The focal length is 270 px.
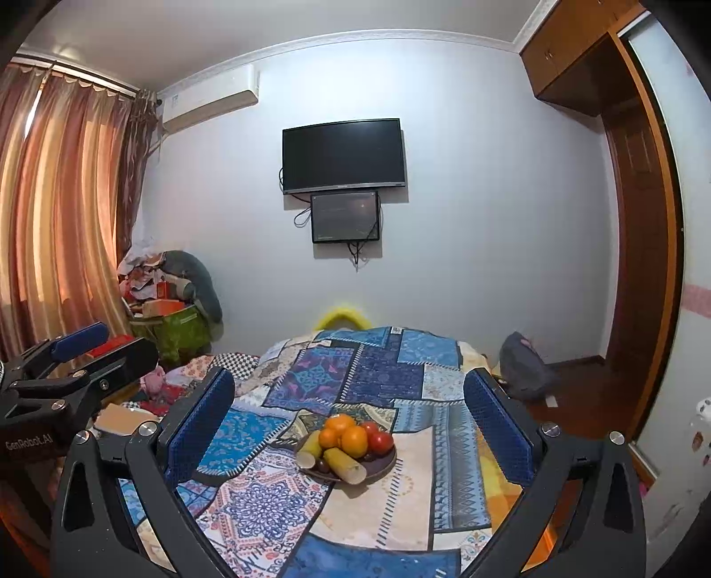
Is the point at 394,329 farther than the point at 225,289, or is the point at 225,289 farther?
the point at 225,289

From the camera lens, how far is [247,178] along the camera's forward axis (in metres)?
1.624

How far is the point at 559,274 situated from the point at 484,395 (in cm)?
197.2

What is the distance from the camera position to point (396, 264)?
1615mm

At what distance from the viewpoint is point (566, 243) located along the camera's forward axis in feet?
4.670

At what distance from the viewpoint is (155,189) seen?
1.719 m

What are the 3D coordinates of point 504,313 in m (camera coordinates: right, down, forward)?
(1.025, 0.123, 1.584)

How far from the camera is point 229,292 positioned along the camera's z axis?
5.850ft

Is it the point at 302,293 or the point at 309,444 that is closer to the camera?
the point at 309,444

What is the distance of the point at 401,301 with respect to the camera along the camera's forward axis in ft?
5.429

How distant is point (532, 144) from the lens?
132.5cm

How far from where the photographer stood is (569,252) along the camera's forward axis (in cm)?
143.0

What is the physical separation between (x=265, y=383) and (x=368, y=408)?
311 millimetres

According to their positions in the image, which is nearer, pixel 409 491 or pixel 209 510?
pixel 209 510

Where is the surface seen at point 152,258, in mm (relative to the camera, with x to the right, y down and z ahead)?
(-1452, -270, 1660)

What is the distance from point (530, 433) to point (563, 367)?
7.433ft

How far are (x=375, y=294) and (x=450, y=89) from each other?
1.472 m

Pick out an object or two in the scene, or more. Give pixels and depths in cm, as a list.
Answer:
- dark bag [527, 367]: 135.3 cm
- apple [380, 441]: 46.2 cm
